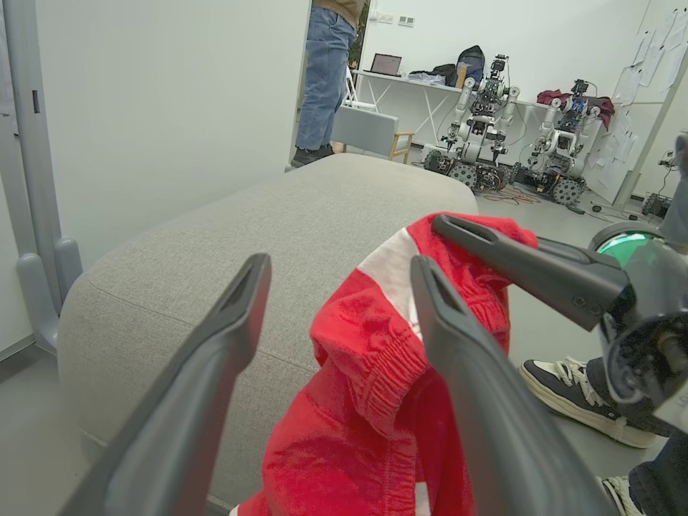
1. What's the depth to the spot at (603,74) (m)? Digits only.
3.26
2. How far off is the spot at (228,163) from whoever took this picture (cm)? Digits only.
105
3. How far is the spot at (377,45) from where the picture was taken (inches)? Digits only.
151
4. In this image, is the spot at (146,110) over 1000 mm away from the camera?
No
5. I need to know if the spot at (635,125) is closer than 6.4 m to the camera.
Yes
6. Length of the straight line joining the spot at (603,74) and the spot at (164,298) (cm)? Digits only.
432
